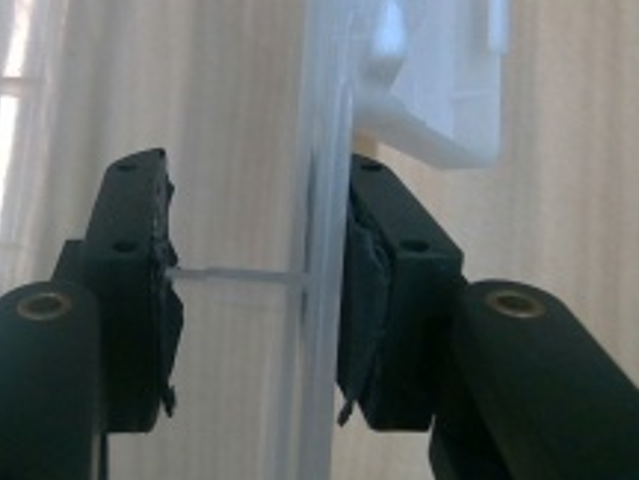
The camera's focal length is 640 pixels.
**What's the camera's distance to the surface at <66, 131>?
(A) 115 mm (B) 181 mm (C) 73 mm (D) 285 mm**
B

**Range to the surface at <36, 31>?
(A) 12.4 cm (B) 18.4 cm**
B

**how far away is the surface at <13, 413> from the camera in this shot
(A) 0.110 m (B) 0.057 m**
B

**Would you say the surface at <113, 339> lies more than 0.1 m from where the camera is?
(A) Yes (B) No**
B

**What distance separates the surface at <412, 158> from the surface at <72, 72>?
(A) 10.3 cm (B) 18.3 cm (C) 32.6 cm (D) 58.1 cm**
A

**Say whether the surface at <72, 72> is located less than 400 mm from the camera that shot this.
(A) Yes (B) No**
A

